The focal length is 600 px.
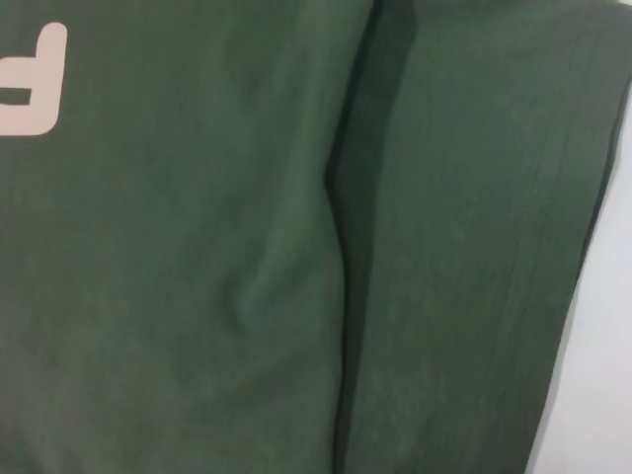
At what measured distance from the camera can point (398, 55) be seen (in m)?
0.222

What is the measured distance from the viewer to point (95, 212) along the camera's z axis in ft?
0.753

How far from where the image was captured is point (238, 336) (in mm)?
212

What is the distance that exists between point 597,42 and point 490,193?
0.221 ft

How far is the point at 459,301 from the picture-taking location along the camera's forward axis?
206 millimetres

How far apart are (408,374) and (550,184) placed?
83 mm

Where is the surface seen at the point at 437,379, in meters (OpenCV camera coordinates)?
(0.039, 0.048, 0.202)

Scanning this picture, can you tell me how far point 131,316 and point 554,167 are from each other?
160mm

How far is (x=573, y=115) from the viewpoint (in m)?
0.213

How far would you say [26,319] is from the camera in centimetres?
22.6

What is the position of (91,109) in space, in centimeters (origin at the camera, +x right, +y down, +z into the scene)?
(-9.1, -5.1, 23.8)

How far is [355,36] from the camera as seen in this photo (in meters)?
0.222

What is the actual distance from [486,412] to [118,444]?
0.128 meters

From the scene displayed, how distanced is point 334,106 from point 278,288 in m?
0.070

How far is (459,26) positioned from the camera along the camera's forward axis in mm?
221

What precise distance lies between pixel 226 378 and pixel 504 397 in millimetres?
95

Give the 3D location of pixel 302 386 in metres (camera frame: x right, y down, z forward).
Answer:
(-0.006, 0.051, 0.206)

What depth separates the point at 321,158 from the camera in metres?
0.217
